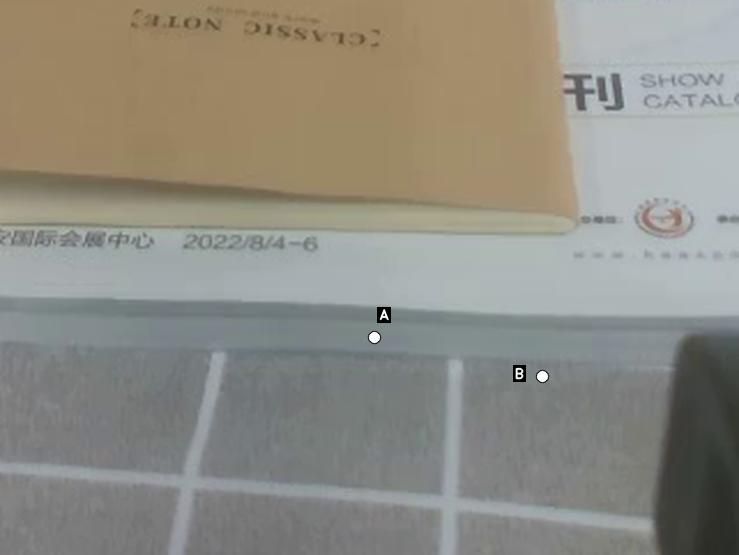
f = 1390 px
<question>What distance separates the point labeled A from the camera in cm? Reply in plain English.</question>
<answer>28.5 cm from the camera.</answer>
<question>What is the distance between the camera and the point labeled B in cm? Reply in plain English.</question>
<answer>The depth is 28.3 cm.</answer>
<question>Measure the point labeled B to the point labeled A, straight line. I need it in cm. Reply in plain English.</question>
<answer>Approximately 3.4 cm.</answer>
